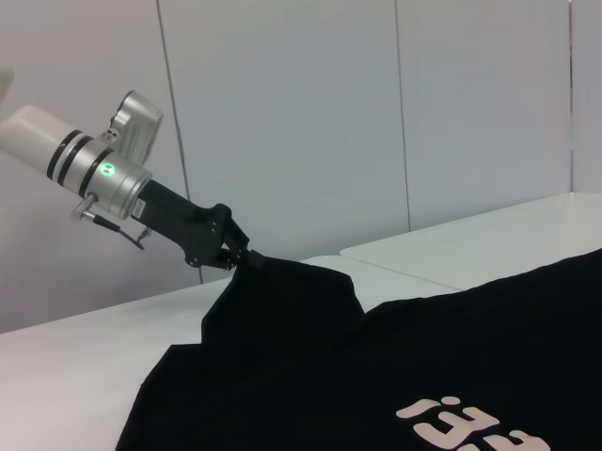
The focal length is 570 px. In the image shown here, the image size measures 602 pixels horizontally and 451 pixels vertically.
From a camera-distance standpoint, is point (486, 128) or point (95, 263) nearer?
point (95, 263)

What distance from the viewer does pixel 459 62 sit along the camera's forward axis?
103.3 centimetres

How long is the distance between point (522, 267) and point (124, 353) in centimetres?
49.5

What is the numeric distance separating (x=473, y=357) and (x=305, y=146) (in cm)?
52.9

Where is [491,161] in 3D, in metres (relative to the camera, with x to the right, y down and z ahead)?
(0.355, -0.127, 1.100)

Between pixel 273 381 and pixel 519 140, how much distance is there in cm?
83.0

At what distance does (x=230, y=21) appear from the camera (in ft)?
2.819

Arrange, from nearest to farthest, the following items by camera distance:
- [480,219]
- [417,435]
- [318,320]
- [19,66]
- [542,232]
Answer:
[417,435] < [318,320] < [19,66] < [542,232] < [480,219]

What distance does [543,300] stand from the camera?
0.613 meters

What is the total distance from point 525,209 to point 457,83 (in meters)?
0.276

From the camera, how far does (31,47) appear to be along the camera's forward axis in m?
0.759

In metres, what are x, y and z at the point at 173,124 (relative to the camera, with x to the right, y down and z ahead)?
(-0.198, -0.153, 0.850)

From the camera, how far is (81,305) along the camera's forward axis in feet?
2.733

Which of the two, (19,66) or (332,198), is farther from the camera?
(332,198)

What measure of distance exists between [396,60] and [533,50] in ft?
0.998

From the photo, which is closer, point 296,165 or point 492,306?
point 492,306

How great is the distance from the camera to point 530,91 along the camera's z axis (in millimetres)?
1107

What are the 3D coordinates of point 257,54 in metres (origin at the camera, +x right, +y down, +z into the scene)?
(-0.076, -0.266, 0.883)

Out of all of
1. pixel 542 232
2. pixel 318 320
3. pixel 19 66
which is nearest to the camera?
pixel 318 320

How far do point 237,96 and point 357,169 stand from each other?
0.245m

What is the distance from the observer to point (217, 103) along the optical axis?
2.860 ft

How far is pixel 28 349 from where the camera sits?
640 mm

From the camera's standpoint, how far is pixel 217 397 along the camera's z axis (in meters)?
0.464
